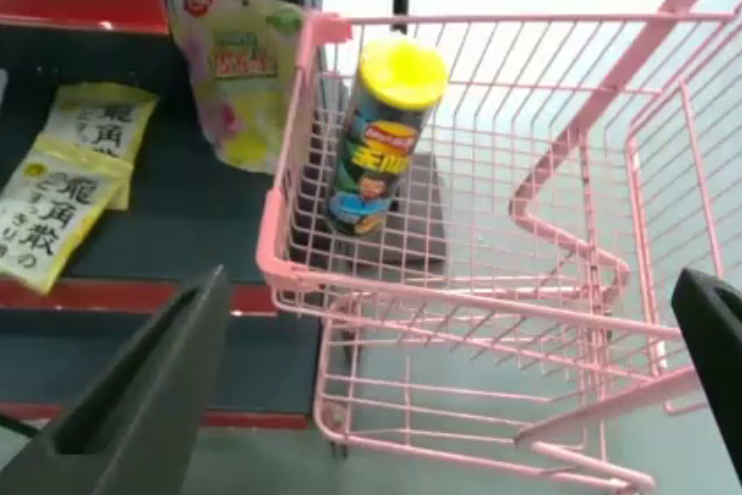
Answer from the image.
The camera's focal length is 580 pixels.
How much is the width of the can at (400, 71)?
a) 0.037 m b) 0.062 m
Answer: b
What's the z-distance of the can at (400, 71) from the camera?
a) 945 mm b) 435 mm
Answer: b
